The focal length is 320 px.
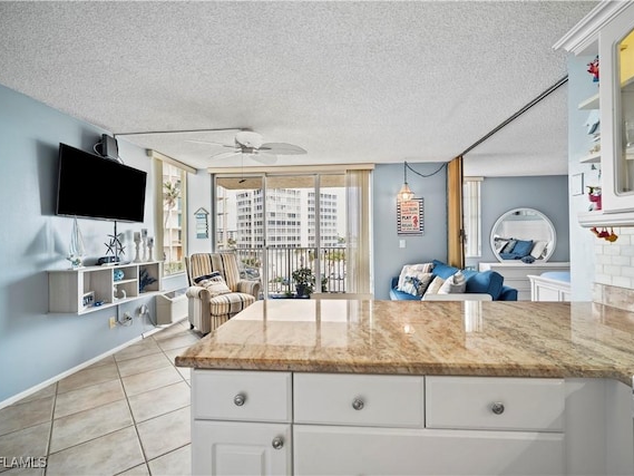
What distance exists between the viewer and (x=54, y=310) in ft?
9.10

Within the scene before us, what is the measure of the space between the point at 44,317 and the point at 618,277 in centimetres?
403

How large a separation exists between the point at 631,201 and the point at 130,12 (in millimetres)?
2355

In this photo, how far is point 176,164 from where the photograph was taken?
4.78 m

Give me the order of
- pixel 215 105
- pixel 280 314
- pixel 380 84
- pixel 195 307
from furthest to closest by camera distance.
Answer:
pixel 195 307 > pixel 215 105 > pixel 380 84 > pixel 280 314

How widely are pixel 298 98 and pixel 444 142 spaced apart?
6.89 feet

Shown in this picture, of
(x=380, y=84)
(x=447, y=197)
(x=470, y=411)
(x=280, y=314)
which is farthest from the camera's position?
(x=447, y=197)

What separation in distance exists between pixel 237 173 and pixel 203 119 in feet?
7.28

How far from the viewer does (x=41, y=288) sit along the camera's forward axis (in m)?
2.73

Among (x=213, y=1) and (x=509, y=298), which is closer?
(x=213, y=1)

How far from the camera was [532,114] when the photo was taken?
3.02 metres

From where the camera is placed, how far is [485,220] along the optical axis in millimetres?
5846

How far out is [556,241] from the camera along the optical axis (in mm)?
5510

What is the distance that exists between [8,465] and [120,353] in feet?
5.70

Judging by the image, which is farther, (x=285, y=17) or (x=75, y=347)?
(x=75, y=347)

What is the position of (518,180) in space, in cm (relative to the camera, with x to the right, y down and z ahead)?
(378, -109, 581)

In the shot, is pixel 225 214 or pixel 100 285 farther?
pixel 225 214

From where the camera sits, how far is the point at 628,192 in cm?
111

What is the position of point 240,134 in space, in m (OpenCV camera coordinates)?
(-0.70, -0.95, 2.93)

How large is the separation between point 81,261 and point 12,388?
1061mm

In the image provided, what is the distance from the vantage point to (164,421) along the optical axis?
2172mm

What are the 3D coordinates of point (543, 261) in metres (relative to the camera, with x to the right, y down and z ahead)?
(4.00, 0.41, 5.46)

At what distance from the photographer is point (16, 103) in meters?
2.54
